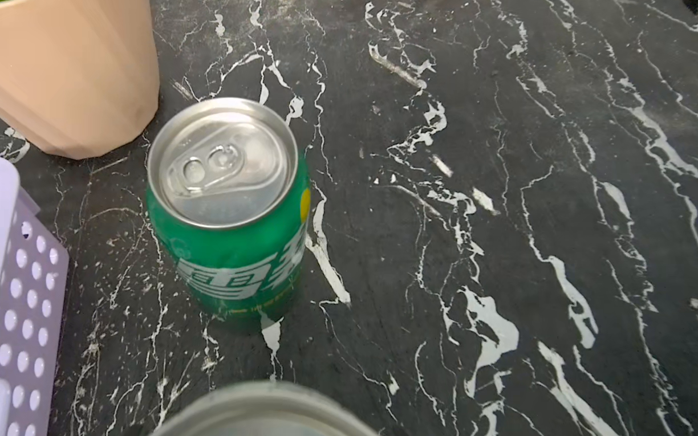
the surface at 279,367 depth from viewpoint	8 inches.
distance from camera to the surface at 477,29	15 inches.
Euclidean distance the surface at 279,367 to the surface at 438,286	4 inches.
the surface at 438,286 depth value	10 inches.
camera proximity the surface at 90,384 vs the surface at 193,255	The surface at 193,255.
